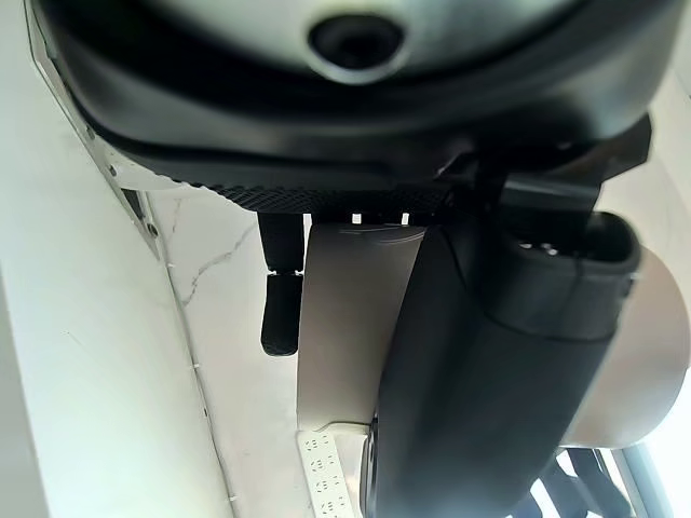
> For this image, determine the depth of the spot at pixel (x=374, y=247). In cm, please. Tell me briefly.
The spot at pixel (x=374, y=247) is at a depth of 9 cm.
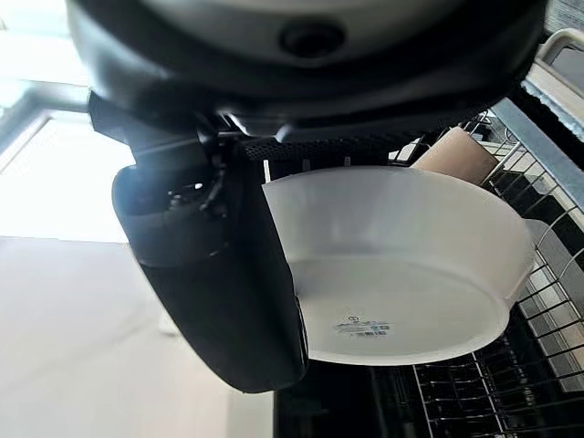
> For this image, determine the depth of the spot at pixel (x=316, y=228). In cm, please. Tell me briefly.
The spot at pixel (x=316, y=228) is at a depth of 11 cm.
